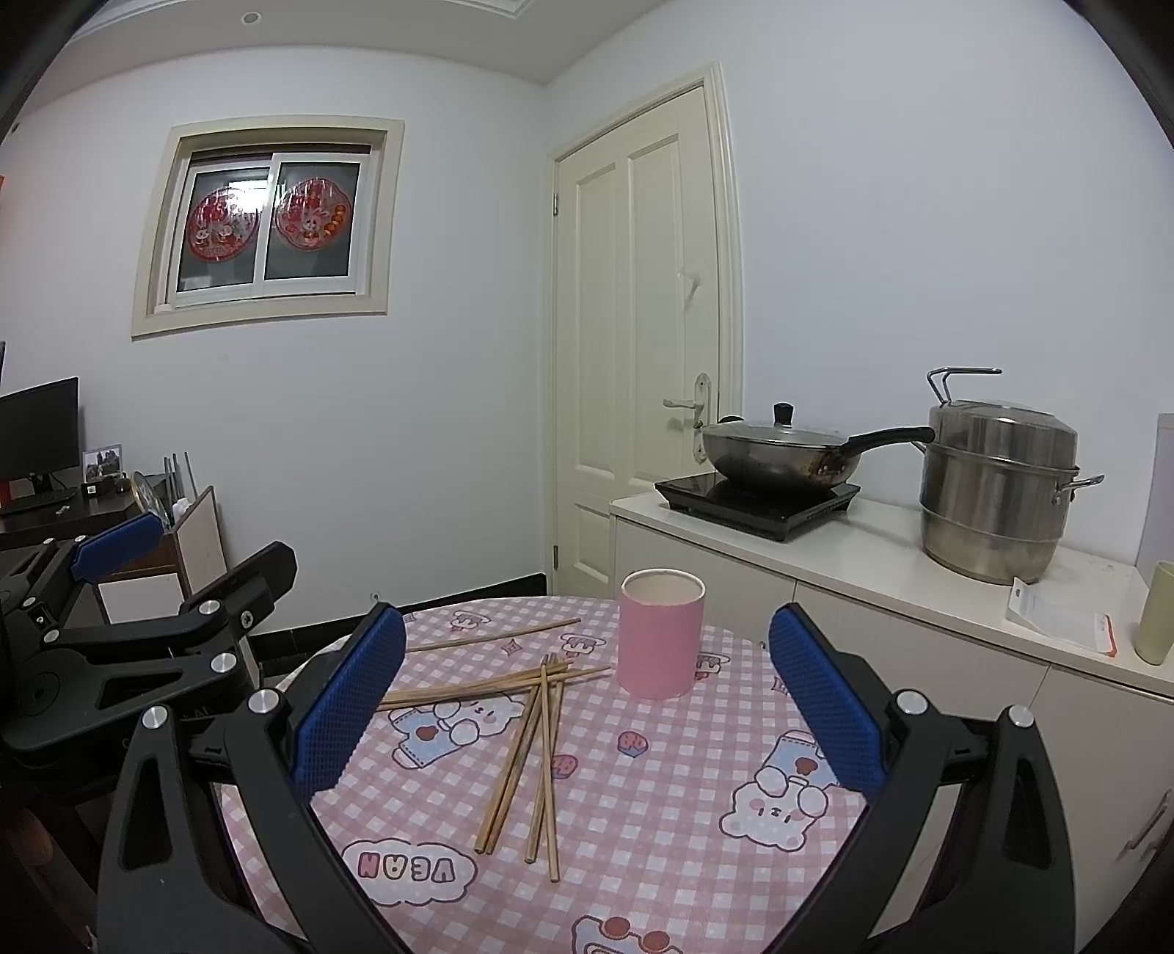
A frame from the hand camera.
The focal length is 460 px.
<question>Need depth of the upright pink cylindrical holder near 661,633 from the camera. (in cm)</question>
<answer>38.5 cm</answer>
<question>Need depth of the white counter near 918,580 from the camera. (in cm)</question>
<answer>47.3 cm</answer>
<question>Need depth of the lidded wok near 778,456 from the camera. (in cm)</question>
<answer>68.9 cm</answer>
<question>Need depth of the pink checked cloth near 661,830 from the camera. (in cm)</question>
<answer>24.5 cm</answer>
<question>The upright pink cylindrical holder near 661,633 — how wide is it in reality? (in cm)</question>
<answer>7.9 cm</answer>
